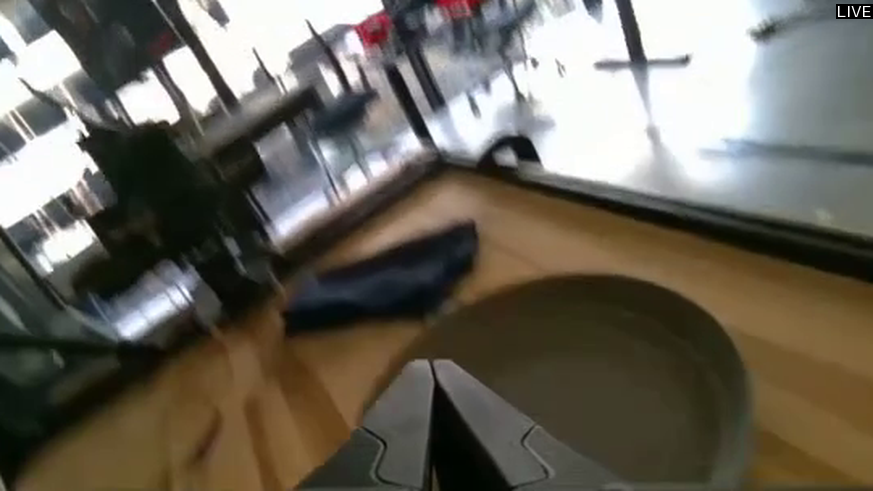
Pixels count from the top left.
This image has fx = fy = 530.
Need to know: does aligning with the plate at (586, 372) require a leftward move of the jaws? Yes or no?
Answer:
no
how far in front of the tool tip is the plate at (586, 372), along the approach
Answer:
9.1 in
